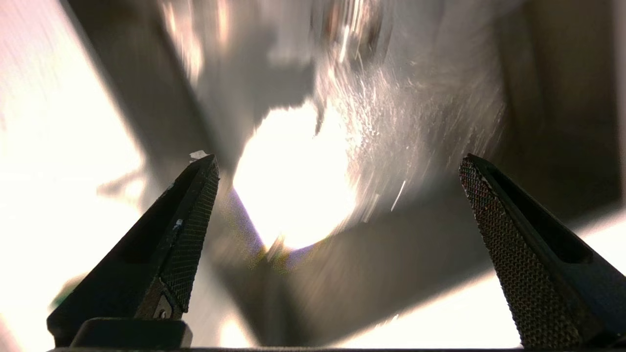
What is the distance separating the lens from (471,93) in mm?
516

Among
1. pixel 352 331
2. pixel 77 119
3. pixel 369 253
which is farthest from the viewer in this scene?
pixel 369 253

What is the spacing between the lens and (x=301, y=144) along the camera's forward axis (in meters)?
0.492

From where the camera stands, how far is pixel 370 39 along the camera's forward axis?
18.75 inches

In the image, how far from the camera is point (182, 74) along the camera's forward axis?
1.439 feet

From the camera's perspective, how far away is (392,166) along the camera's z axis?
513 millimetres

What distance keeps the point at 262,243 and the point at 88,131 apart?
0.973 ft

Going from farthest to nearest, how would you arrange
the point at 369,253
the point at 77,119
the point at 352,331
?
the point at 369,253, the point at 352,331, the point at 77,119

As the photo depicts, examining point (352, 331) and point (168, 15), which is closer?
point (352, 331)

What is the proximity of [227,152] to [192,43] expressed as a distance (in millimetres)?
157

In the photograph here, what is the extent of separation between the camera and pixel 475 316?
0.321m

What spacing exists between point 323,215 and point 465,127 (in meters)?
0.276

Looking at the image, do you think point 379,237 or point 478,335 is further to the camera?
point 379,237

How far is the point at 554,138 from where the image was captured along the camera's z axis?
17.39 inches

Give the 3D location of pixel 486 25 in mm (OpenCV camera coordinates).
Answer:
(268, -240, 489)

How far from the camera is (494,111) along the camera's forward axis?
515mm

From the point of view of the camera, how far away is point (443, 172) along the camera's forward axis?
519 mm

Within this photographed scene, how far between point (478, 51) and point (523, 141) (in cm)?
15.8

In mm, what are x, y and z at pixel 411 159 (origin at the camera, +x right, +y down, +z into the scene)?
(159, -34, 516)

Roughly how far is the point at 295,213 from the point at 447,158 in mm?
266

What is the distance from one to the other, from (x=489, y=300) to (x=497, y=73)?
36.3cm

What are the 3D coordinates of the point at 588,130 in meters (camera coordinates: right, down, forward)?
(0.341, -0.063, 0.391)

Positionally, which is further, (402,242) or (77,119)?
(402,242)
